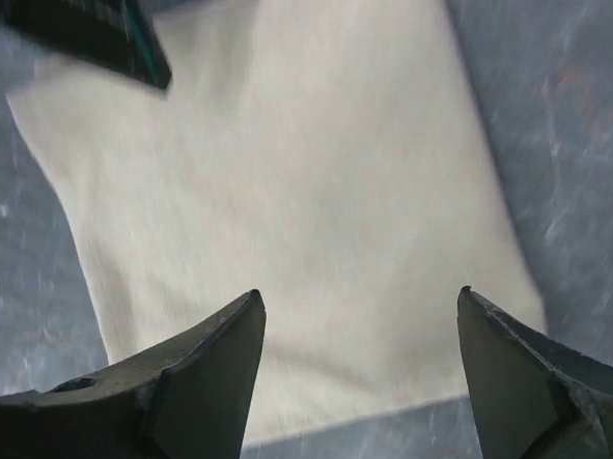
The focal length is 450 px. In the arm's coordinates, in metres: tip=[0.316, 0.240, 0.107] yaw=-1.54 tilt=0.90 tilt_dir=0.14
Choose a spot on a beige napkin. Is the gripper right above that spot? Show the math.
Beige napkin: pixel (291, 180)
Going straight down, the gripper lands at: (386, 280)
Gap right in the picture ≈ -0.054 m
Gap up in the picture ≈ 0.056 m
Picture right, in the arm's axes = (cos(yaw), sin(yaw)) = (cos(-1.54), sin(-1.54)) = (0.031, -1.000)
Picture up, in the arm's axes = (-sin(yaw), cos(yaw)) = (1.000, 0.031)
Move = gap right × picture right + gap up × picture up = -0.054 × (0.031, -1.000) + 0.056 × (1.000, 0.031) = (0.054, 0.056) m
Goal = tip + move = (0.316, 0.240) + (0.054, 0.056) = (0.370, 0.296) m
Distance to move = √(0.054² + 0.056²) = 0.078 m
Lined up (within 0.02 m)? 0.078 ≥ 0.02, so no
